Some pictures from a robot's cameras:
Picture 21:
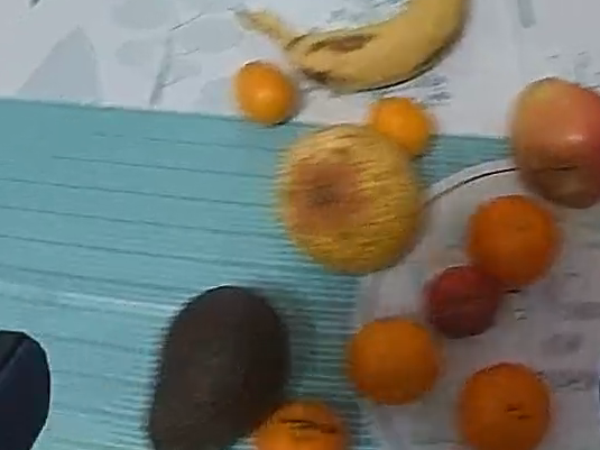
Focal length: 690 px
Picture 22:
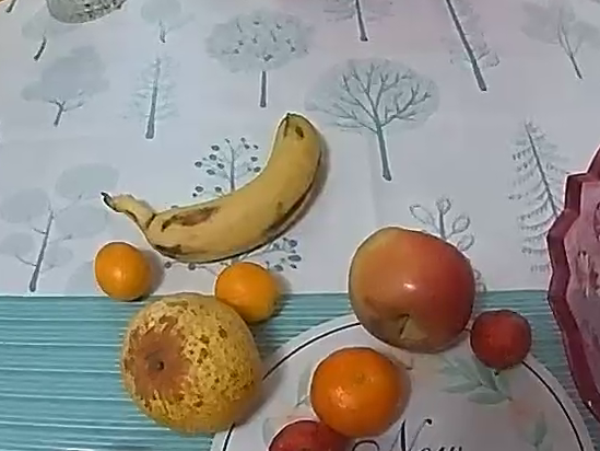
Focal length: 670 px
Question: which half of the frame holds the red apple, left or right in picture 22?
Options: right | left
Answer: right

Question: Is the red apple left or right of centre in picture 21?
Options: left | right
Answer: right

